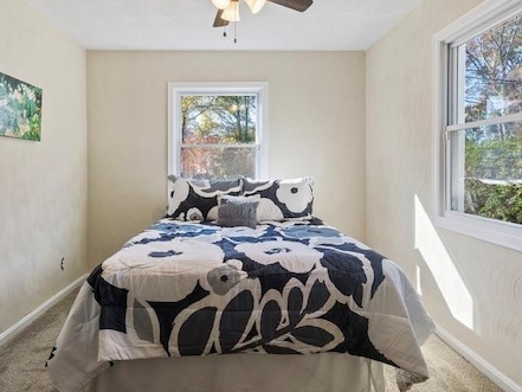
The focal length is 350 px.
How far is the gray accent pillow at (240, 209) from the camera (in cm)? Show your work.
Endpoints: (217, 211), (257, 211)
Physical size ~ 31.7 cm
Size in the image = 257 - 217 = 40 px
Depth = focal length * physical size / size in the image = 350 * 31.7 / 40 = 277.4 cm
